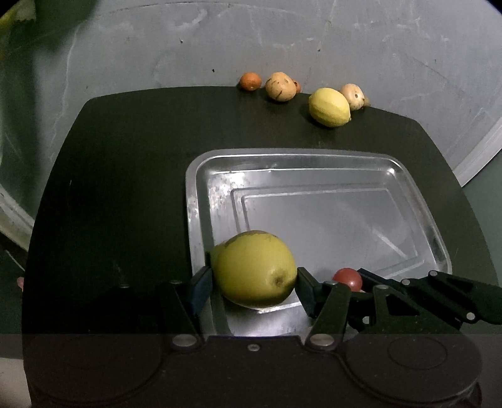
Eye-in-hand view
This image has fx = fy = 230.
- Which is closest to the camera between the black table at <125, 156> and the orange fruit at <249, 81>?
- The black table
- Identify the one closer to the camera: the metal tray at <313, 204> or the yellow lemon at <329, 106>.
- The metal tray
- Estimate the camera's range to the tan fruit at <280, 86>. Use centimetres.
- 29.4 cm
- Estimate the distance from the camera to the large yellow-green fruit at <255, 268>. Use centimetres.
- 12.6 cm
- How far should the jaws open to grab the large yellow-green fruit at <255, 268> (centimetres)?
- 5.0 cm
